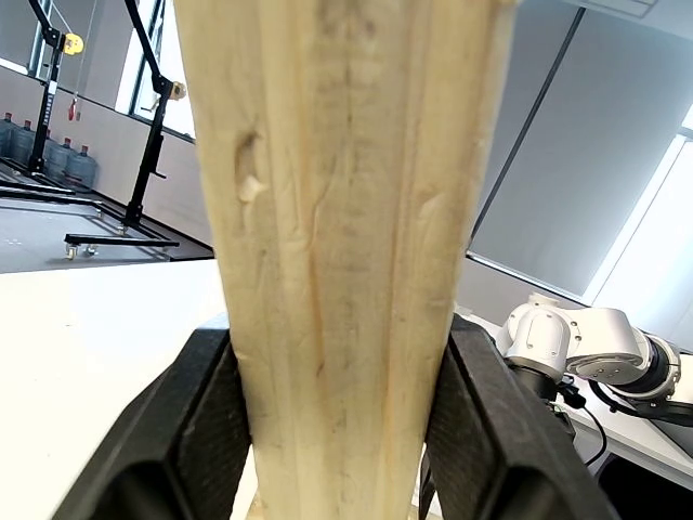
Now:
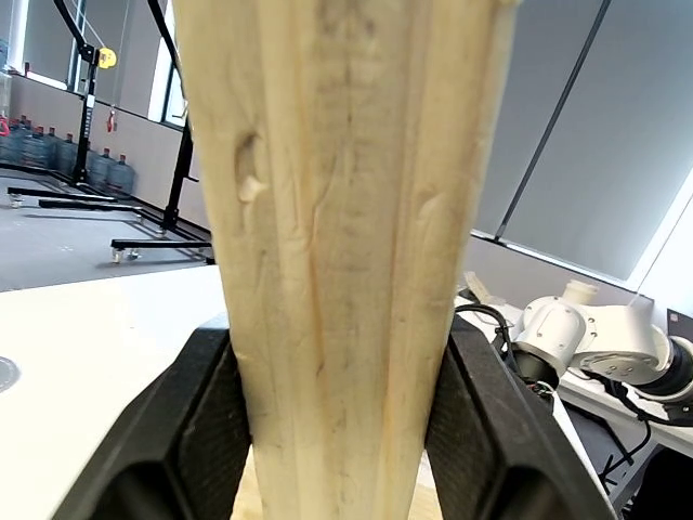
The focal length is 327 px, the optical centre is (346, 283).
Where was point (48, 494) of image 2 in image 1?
out of view
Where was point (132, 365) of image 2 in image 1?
[69, 370]
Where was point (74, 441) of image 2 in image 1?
out of view
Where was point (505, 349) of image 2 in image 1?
hidden
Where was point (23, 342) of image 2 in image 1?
out of view
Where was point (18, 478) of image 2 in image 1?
out of view
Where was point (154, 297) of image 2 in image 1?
[102, 295]
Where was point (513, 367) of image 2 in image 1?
hidden
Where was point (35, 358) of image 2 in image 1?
out of view
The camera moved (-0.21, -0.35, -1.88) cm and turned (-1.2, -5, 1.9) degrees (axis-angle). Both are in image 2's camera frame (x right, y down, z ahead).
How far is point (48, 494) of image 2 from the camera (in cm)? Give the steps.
Match in image 1: out of view, so can't triangulate
Estimated depth ≈ 20.3 cm
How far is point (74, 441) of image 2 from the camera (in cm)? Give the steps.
Match in image 1: out of view, so can't triangulate
Estimated depth ≈ 24.2 cm
